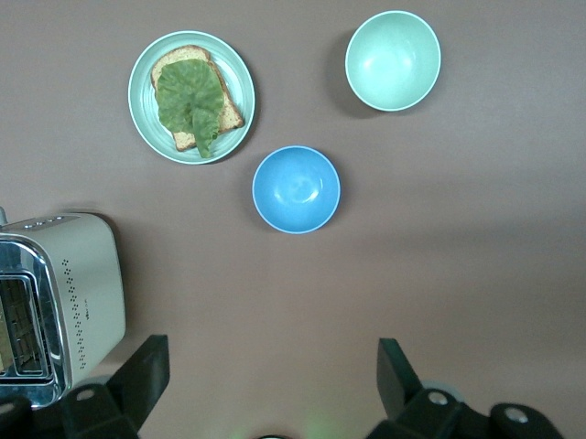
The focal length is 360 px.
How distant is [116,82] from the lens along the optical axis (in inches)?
22.53

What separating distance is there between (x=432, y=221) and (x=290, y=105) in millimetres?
306

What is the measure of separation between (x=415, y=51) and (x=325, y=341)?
0.506 metres

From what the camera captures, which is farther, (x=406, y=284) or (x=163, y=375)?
(x=406, y=284)

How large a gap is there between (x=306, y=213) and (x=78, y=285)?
355 millimetres

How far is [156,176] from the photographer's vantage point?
0.602 m

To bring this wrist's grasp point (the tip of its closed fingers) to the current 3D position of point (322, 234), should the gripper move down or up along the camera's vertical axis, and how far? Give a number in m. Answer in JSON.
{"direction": "up", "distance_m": 0.043}

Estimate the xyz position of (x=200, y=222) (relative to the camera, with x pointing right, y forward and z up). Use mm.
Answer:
(-166, 616, 1)

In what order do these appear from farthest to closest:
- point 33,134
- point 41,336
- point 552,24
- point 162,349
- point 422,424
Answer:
point 33,134, point 552,24, point 41,336, point 162,349, point 422,424

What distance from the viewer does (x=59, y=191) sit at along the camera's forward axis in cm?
61.1

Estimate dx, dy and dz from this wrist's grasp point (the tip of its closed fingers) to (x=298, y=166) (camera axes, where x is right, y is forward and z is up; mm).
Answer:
(15, 418, 155)

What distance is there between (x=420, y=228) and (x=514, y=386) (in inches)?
14.03

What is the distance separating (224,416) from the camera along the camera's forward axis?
68.8 centimetres

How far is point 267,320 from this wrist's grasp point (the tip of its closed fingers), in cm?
49.7

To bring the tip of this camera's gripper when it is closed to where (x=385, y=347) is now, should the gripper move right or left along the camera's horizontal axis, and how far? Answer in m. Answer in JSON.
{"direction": "right", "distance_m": 0.046}

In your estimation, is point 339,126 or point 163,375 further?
point 339,126

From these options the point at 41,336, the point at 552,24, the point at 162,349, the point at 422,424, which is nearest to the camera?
the point at 422,424

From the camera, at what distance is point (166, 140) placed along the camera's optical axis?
0.579m

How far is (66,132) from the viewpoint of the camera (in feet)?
1.936

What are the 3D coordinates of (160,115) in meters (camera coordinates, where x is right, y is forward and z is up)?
(-0.211, 0.552, 0.169)

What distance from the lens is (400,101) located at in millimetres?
536

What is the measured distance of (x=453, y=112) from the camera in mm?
565

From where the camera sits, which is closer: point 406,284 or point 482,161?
point 482,161

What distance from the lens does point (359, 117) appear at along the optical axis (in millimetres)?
573

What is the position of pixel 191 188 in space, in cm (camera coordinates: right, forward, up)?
(-17.8, 60.5, 5.9)

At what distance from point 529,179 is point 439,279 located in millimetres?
220

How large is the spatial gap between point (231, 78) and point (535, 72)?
477 mm
